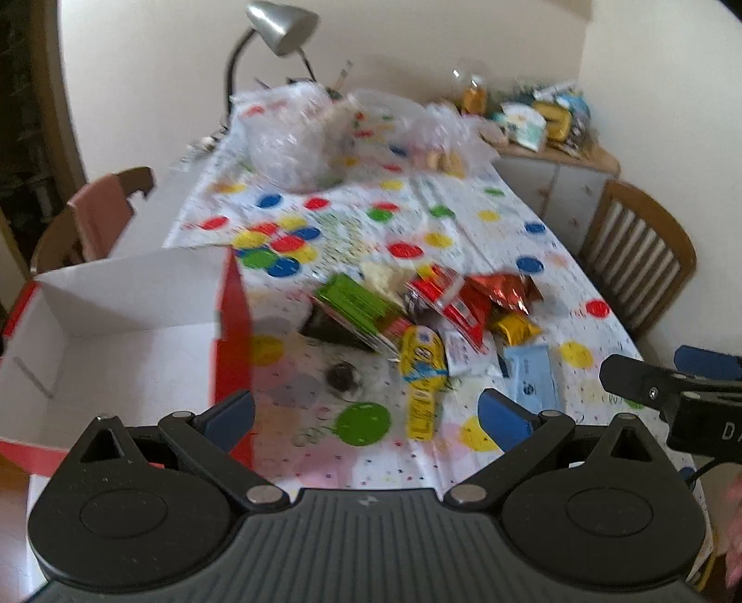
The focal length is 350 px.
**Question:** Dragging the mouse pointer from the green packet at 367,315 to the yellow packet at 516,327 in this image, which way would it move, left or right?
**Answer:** right

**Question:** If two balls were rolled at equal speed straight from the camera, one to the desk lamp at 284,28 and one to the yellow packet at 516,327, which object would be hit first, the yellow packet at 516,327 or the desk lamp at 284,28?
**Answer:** the yellow packet

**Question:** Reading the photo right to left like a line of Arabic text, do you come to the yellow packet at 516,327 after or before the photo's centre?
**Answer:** before

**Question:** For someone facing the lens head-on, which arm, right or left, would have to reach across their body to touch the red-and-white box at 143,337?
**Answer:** left

